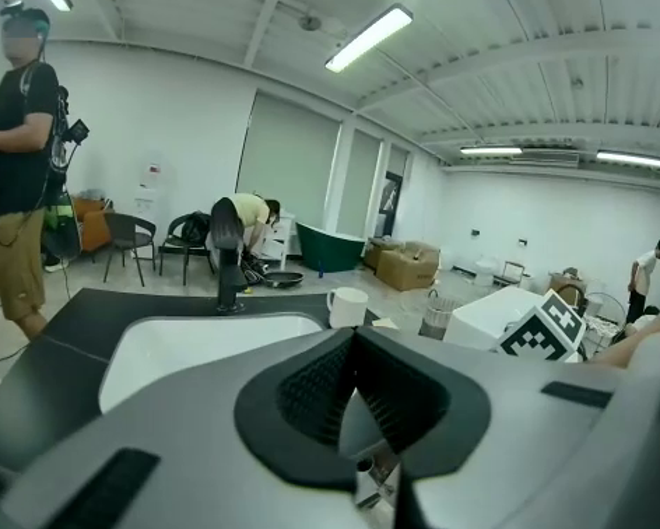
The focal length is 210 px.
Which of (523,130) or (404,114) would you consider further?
(404,114)

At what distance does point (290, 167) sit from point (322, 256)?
5.009 feet

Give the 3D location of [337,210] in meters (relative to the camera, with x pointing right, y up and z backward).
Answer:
(0.131, 0.952, -3.646)

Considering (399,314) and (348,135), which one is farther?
(348,135)

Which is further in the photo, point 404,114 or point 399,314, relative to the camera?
point 404,114

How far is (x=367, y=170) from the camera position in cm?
376.6

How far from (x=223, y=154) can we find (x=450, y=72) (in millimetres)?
3053

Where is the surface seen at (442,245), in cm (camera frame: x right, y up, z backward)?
(293.4, 42.7, -506.1)

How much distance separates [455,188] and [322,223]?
3.591m

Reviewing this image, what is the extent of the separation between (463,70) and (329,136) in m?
2.363

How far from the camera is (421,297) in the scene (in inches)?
111.63

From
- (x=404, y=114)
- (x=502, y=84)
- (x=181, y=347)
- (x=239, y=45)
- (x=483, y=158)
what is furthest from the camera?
(x=483, y=158)

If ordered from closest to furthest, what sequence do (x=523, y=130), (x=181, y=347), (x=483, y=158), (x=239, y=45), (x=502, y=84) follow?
(x=181, y=347) → (x=502, y=84) → (x=239, y=45) → (x=523, y=130) → (x=483, y=158)

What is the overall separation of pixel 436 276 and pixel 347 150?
300.2 cm

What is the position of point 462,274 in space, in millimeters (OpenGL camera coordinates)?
(2993, -326, -4336)

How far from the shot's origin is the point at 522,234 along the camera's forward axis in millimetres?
3380

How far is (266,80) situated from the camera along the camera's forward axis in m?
2.345

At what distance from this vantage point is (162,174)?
7.247 feet

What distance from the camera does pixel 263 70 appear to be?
2.099m

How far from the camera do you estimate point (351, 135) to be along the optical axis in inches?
129.84

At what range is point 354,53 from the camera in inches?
55.05

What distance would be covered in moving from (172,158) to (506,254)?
619.5 cm

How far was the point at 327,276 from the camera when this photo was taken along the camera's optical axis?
3095 mm
